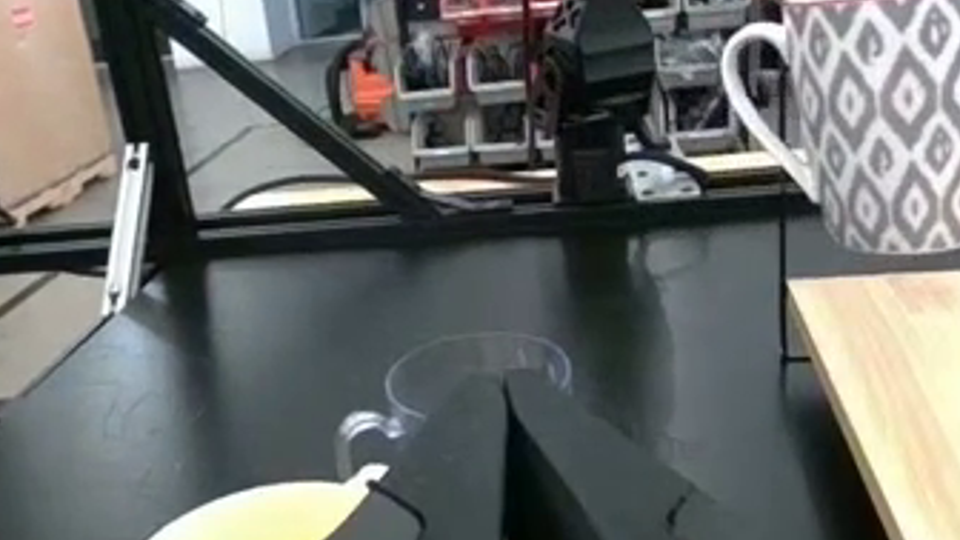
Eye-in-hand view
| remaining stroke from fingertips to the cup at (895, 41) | 25.1 centimeters. |
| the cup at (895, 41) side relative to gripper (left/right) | Right. |
